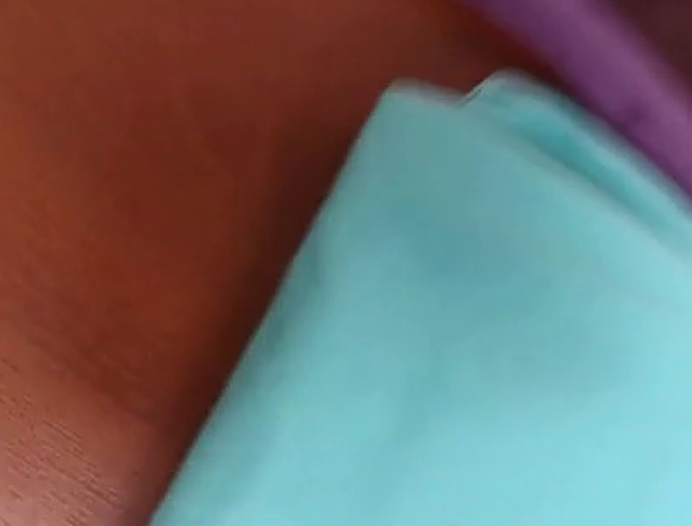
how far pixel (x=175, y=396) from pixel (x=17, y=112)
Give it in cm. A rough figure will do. 9 centimetres.
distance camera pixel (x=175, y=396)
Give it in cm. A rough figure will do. 19 centimetres.
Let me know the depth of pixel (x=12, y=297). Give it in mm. 175 millimetres.
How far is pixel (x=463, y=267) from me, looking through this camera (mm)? 180 millimetres.
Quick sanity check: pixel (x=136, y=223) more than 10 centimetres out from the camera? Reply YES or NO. YES.
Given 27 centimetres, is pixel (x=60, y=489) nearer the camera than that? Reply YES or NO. YES.
